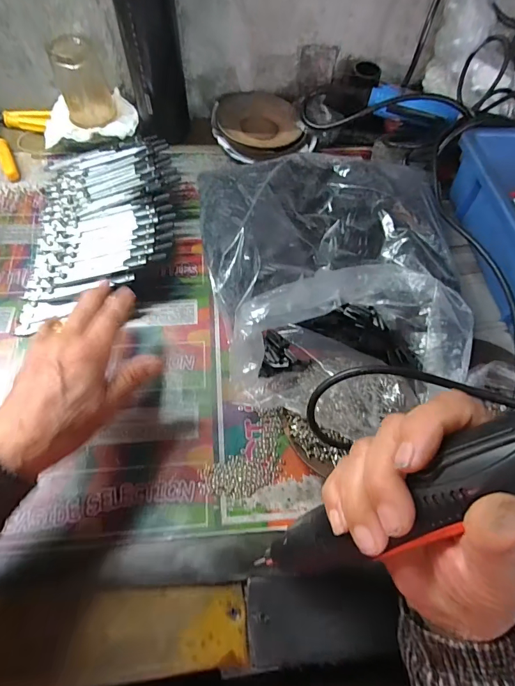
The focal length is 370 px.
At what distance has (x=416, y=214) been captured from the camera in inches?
15.08

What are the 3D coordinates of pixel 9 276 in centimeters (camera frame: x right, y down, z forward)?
(-25.9, -7.0, 38.8)

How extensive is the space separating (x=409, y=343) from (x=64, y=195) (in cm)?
41.9

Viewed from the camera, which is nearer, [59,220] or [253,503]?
[253,503]

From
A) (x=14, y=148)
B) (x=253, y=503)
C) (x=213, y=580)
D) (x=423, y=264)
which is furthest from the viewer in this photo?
(x=14, y=148)

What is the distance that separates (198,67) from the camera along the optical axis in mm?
495

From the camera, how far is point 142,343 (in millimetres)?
362

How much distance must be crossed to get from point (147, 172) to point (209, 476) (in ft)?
1.087

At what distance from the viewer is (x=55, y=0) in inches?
16.61

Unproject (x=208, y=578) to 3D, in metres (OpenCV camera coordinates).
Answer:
(-0.034, 0.166, 0.261)

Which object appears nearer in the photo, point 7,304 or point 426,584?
point 426,584

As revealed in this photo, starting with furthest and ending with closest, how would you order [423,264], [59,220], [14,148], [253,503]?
[14,148] > [59,220] > [423,264] > [253,503]

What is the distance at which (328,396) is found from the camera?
313 millimetres

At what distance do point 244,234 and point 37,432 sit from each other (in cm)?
22.5

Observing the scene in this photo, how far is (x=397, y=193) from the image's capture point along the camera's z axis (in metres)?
0.395

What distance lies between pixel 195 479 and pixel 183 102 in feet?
1.545

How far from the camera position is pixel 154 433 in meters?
0.317

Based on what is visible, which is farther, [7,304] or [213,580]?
[7,304]

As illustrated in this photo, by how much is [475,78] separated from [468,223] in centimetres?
20.4

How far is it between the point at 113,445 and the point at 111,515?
53 millimetres

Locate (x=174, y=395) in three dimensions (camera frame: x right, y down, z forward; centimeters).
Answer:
(-7.4, 4.7, 33.4)

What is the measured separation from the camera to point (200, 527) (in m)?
0.279

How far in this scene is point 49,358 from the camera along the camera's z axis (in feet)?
0.795
